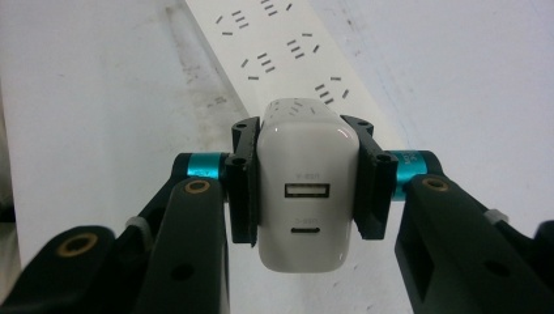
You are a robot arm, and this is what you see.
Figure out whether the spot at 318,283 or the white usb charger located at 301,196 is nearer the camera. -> Going with the white usb charger located at 301,196.
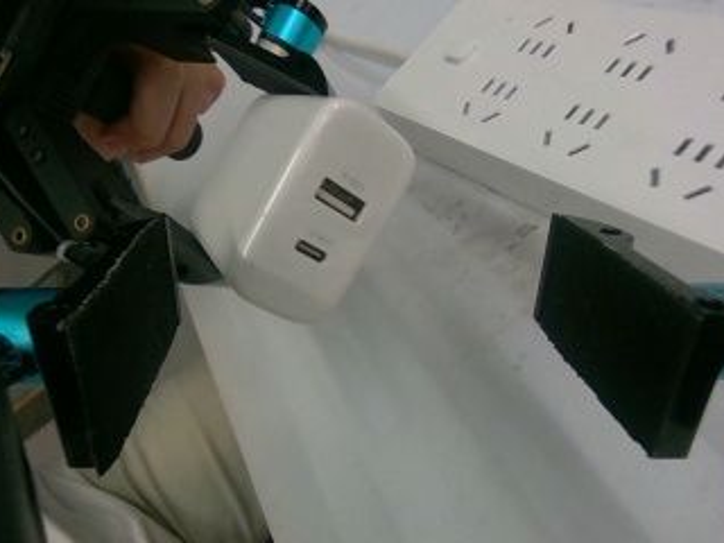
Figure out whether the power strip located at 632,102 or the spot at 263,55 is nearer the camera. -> Going with the spot at 263,55.
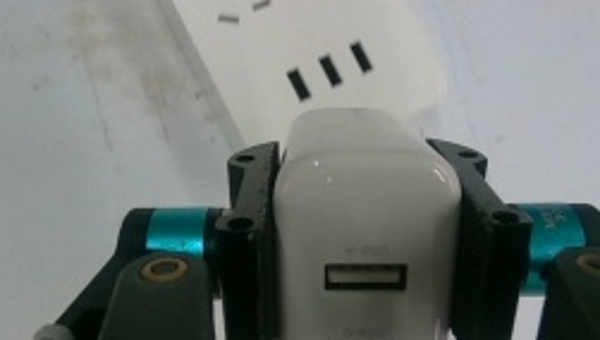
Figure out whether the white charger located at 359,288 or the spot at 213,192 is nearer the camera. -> Going with the white charger located at 359,288.
